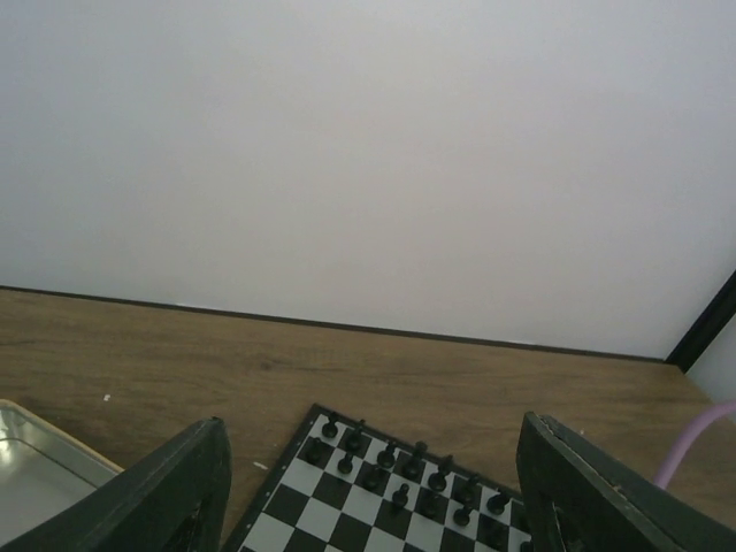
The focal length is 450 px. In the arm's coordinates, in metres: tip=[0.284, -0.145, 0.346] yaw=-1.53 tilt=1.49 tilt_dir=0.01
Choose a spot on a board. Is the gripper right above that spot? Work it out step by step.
Board: at (311, 506)
Going straight down, the gripper lands: below the image
Gap right in the image ≈ 0.021 m
Gap up in the image ≈ 0.188 m
Image right, in the arm's axes = (cos(yaw), sin(yaw)) = (cos(-1.53), sin(-1.53)) = (0.041, -0.999)
Image up, in the arm's axes = (-sin(yaw), cos(yaw)) = (0.999, 0.041)
Move = gap right × image right + gap up × image up = 0.021 × (0.041, -0.999) + 0.188 × (0.999, 0.041) = (0.189, -0.013) m
New position = tip + move = (0.284, -0.145) + (0.189, -0.013) = (0.473, -0.158) m
Distance to move = √(0.189² + (-0.013)²) = 0.189 m
Lined up (within 0.02 m)? 0.189 ≥ 0.02, so no
